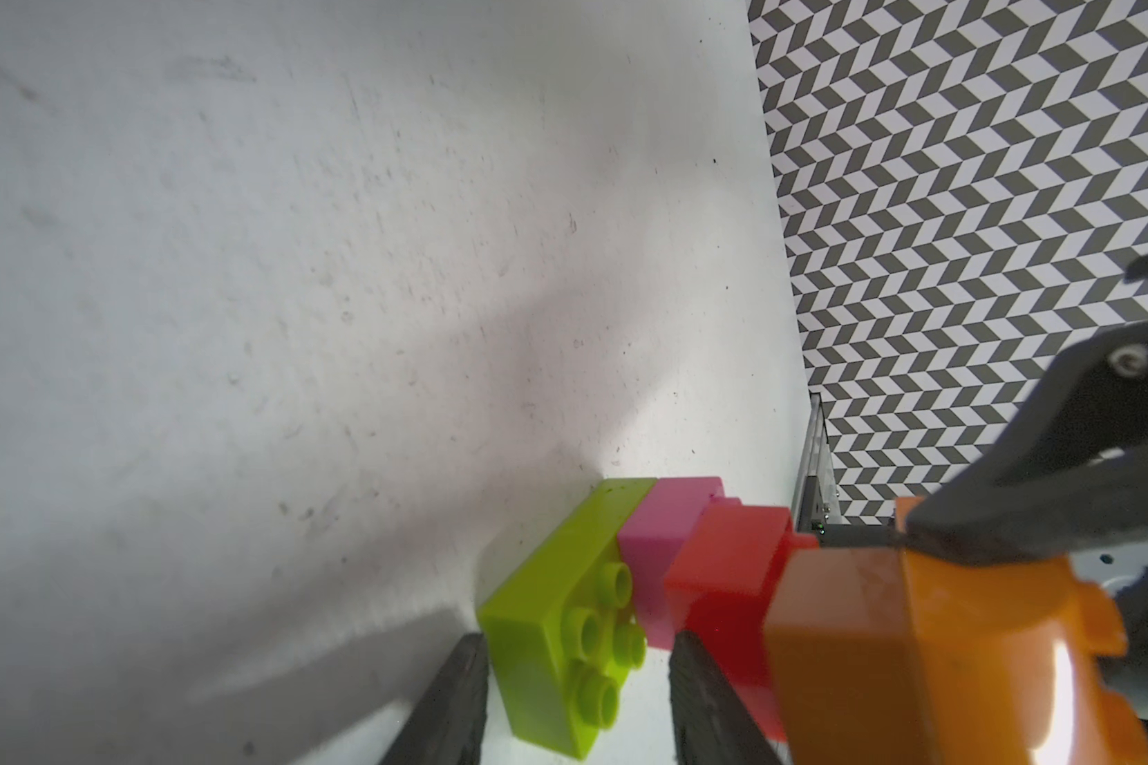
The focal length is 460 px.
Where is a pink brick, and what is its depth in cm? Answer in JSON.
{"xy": [650, 538], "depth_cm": 11.3}
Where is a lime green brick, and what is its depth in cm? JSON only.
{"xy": [558, 625], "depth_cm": 9.5}
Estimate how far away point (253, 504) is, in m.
0.066
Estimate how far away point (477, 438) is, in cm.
10.4
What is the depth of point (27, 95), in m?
0.051
